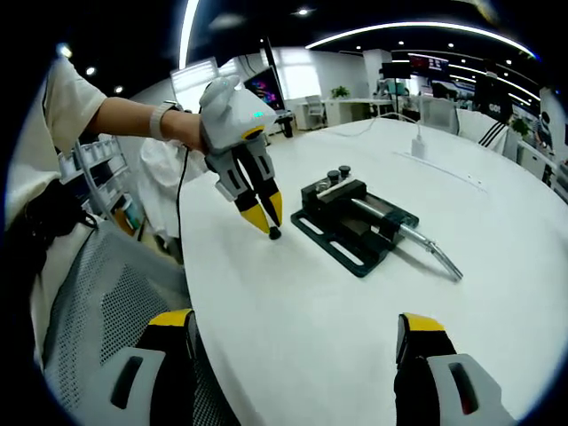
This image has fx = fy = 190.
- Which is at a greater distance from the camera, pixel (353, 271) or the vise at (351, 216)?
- It's the vise at (351, 216).
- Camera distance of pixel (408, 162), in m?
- Estimated at 0.397 m.
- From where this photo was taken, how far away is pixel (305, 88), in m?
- Approximately 4.069 m.
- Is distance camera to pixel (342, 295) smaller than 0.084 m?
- no
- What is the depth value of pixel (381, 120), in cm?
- Looks like 90.1 cm.
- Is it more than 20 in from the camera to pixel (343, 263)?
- no
